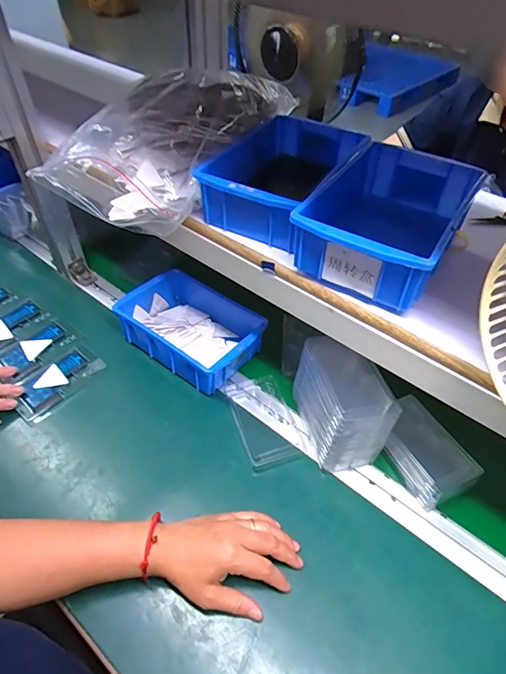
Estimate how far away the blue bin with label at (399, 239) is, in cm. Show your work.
Edge pixels: (417, 151), (344, 293)
Actual span ≈ 16.6 cm
Span in the image = √((417 - 344)² + (293 - 151)²) = 160 px
Focal length ≈ 430 px
Distance = focal length · actual span / span in the image = 430 · 16.6 / 160 = 44.6 cm
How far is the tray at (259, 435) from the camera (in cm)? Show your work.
Edge pixels: (238, 373), (273, 467)
Actual span ≈ 13.6 cm
Span in the image = √((273 - 238)² + (467 - 373)²) = 100 px
Distance = focal length · actual span / span in the image = 430 · 13.6 / 100 = 58.5 cm
